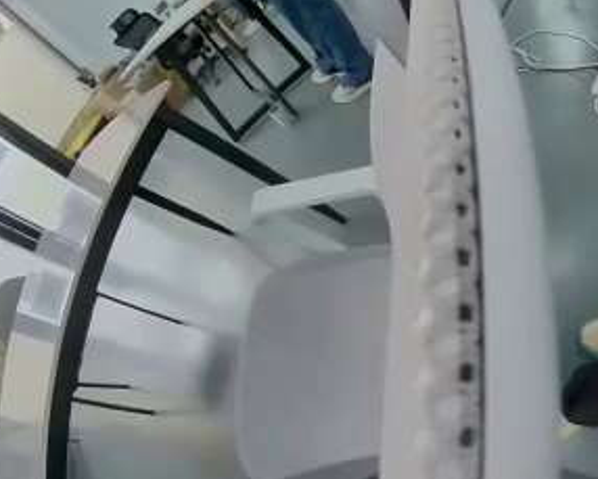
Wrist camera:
How far back from the lens is point (199, 344) (m)? Number only.
=> 1.5
Of point (268, 99) and point (251, 57), is the latter farther from the camera?
=> yes
Point (268, 99) and point (515, 26): distance (m)? Number only.
=> 1.5
How far into the scene is point (582, 262), counting from the camera (m)? Number only.
=> 0.6
Distance of point (293, 231) from the lens (m)? Number only.
=> 1.4
Estimate the distance from the camera to point (515, 26). Report lengths in m. Number only.
=> 1.2
